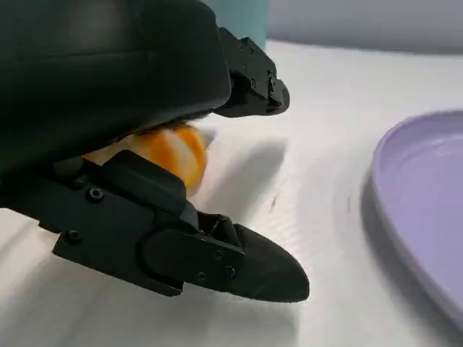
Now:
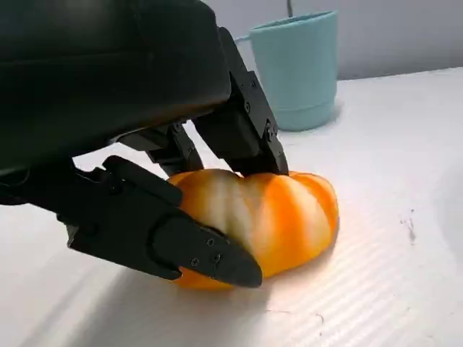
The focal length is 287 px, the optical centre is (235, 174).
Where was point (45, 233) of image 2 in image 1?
out of view
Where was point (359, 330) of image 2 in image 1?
hidden
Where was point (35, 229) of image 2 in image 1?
out of view
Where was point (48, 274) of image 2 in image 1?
out of view
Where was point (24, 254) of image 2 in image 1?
out of view
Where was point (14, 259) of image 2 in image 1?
out of view
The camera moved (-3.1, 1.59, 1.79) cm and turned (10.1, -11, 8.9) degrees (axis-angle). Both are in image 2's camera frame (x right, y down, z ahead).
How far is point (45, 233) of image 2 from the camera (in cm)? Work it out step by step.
Match in image 1: out of view, so can't triangulate
Depth ~ 24.2 cm
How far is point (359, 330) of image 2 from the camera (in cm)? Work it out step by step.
Match in image 1: hidden, so can't triangulate
Depth ~ 11.4 cm
